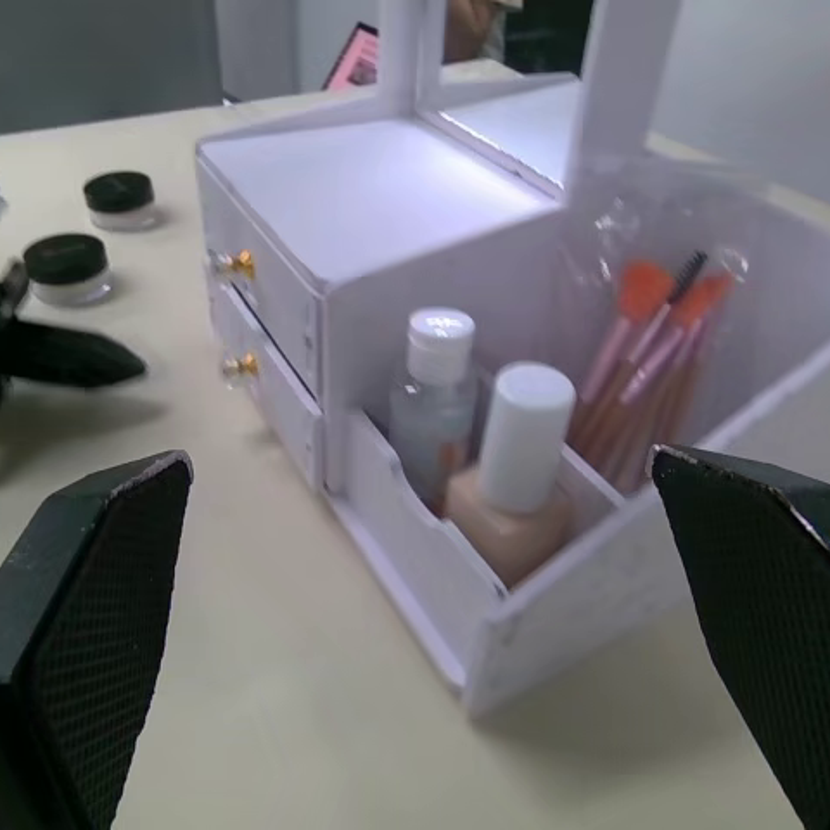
From the camera, how far is the cap at pixel x=531, y=396 in millimetres? Digits only.

201

Determine the physical width of the cap at pixel x=531, y=396. Report lengths in millimetres. Digits only.

24

Give me the longest visible dimension of the cap at pixel x=531, y=396. Report lengths in millimetres. Digits only.

49

Ranking the organizer and the bottle at pixel x=433, y=402 by distance from the camera, which comes out farther?

organizer

